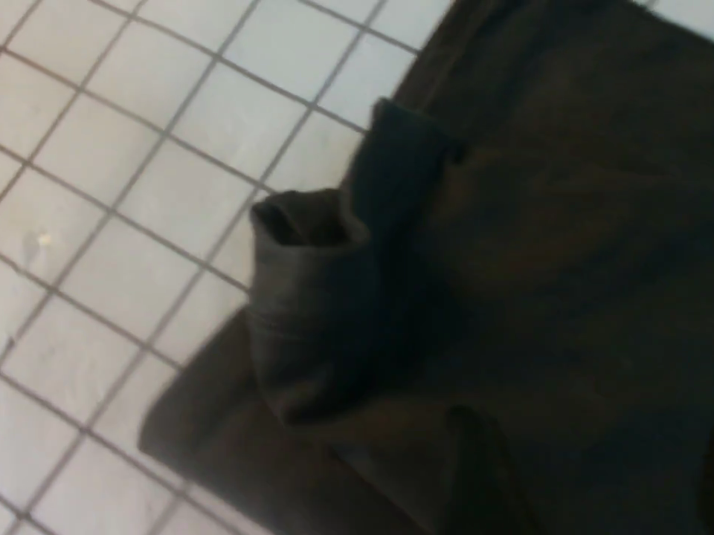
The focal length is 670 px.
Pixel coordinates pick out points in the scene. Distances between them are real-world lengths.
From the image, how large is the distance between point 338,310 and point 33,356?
0.142 meters

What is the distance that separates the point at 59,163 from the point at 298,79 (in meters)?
0.106

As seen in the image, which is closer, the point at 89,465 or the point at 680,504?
the point at 680,504

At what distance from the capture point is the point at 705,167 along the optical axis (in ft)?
0.782

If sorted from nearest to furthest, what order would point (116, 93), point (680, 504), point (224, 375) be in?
1. point (680, 504)
2. point (224, 375)
3. point (116, 93)

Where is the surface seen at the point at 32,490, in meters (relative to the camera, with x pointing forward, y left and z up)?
(0.261, 0.126, -0.086)

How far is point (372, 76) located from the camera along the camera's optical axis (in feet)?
0.903

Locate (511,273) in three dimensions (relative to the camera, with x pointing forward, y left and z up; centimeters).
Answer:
(23.4, -5.3, -0.2)

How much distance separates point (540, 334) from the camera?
0.227 m

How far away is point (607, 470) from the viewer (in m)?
0.210

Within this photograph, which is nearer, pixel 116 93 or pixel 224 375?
pixel 224 375

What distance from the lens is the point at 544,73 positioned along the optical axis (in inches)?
10.25

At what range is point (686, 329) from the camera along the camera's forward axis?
0.218m

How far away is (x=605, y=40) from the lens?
0.261 meters

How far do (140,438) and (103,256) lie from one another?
0.247 feet

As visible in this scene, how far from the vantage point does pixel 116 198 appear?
0.277m

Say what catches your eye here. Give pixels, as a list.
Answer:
- rolled cuff [306,224]

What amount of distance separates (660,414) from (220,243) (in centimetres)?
17.0
